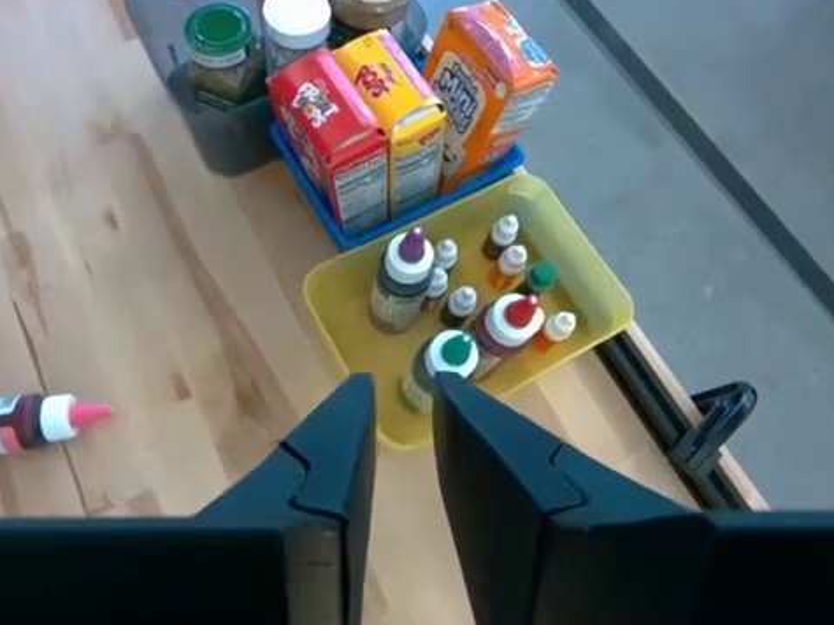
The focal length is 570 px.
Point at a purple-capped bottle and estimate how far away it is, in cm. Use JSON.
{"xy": [401, 285], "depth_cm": 33.8}
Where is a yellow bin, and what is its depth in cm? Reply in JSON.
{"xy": [587, 292], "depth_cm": 39.7}
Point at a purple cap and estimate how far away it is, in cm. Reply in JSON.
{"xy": [411, 248], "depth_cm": 32.2}
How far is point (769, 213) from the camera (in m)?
1.528
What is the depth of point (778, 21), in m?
1.801
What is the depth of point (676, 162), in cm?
156.8
